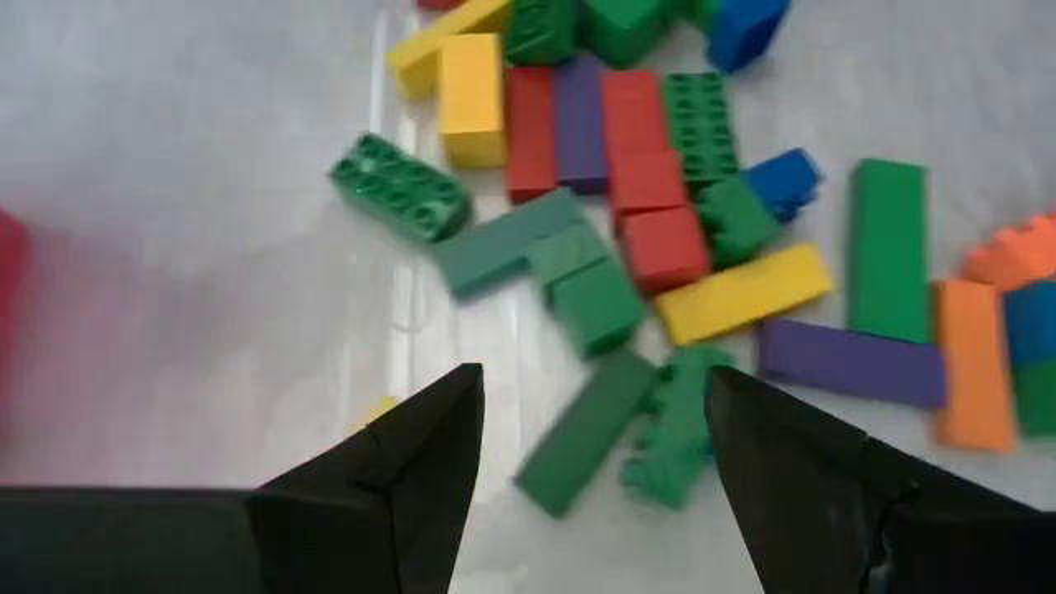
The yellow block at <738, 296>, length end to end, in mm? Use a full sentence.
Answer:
The longest measurement of the yellow block at <738, 296> is around 77 mm.
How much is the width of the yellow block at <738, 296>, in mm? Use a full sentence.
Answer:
Edge to edge, the yellow block at <738, 296> spans 24 mm.
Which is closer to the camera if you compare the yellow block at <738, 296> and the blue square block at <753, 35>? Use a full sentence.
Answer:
Checking the yellow block at <738, 296> against the blue square block at <753, 35>, the one with less depth is the yellow block.
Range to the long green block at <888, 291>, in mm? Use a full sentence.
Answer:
The long green block at <888, 291> lies at roughly 234 mm from the camera.
